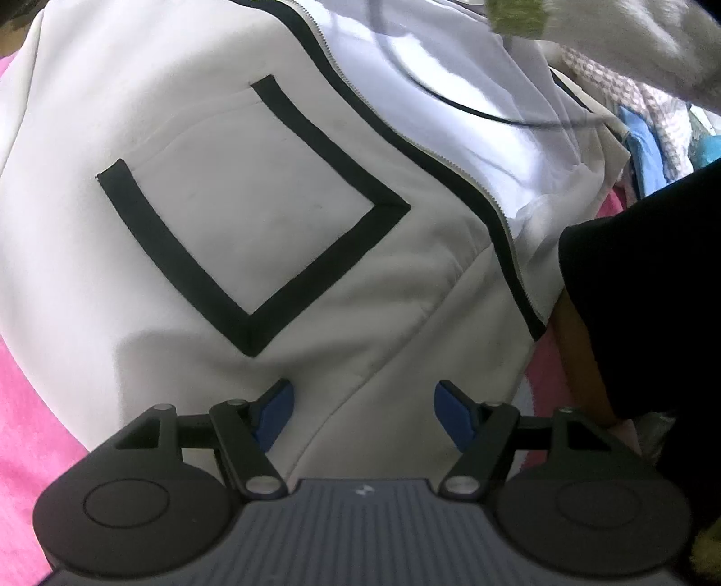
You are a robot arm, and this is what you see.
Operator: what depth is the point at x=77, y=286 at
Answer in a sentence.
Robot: Its depth is about 4.9 in.
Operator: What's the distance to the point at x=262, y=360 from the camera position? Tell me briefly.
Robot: Somewhere near 6.0 in.
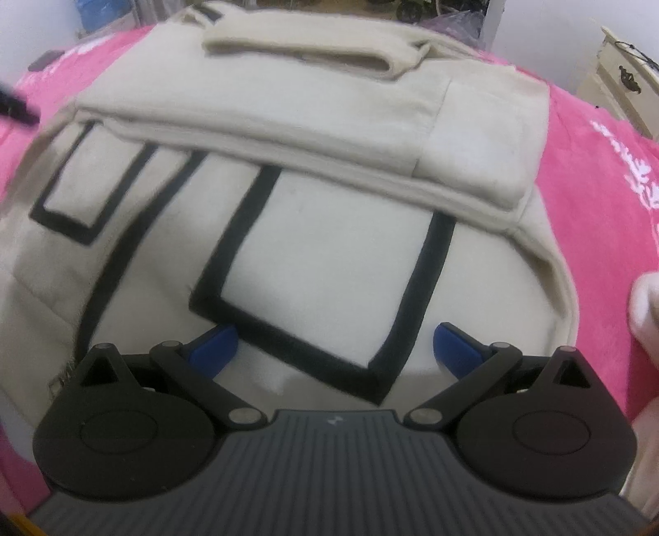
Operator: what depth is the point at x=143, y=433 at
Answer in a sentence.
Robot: Its depth is about 1.7 in.
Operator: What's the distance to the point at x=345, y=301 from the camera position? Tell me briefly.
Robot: Somewhere near 6.2 in.
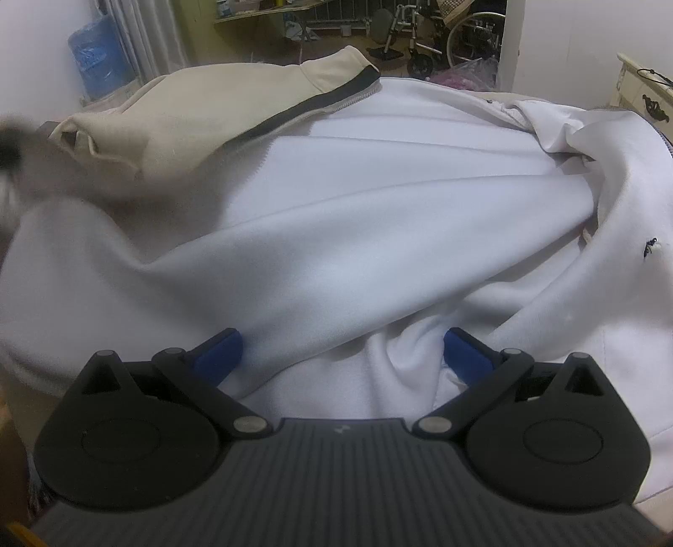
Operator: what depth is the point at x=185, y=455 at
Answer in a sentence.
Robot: Its depth is about 1.8 in.
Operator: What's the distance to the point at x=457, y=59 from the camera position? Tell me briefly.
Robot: Somewhere near 48.7 in.
